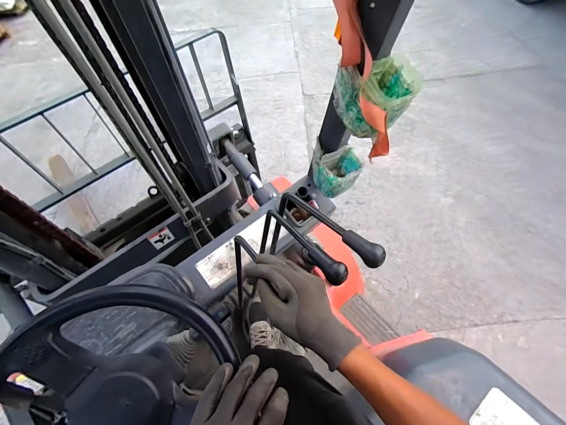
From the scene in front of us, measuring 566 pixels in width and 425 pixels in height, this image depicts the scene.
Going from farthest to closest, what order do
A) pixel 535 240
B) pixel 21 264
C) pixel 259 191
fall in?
1. pixel 535 240
2. pixel 259 191
3. pixel 21 264

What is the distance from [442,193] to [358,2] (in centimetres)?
212.2

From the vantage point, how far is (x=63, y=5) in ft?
1.684

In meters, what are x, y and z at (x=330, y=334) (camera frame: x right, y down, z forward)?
(0.064, 0.163, 0.398)

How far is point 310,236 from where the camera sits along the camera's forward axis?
1.029m

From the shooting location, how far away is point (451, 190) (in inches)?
86.89

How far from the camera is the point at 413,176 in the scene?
7.517 feet

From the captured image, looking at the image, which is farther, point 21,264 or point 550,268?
point 550,268

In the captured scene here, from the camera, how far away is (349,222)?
2134 millimetres

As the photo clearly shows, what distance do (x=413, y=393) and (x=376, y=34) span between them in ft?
1.602

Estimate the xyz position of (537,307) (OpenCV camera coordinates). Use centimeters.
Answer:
(152.9, 56.8, 177.7)

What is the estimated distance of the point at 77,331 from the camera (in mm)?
520

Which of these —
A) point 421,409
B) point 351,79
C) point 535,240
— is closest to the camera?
point 421,409

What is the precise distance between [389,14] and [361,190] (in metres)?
1.868

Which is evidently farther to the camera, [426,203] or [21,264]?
[426,203]

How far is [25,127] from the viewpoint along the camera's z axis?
201.6cm

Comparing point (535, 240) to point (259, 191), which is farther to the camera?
point (535, 240)

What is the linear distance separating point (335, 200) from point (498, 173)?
4.267 ft

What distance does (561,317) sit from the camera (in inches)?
68.25

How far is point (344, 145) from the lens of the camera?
0.698 m

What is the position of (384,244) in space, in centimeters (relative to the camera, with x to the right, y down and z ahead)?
(68.6, 21.5, 199.7)

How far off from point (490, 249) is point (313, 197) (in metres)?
1.733

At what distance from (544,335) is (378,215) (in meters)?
1.140
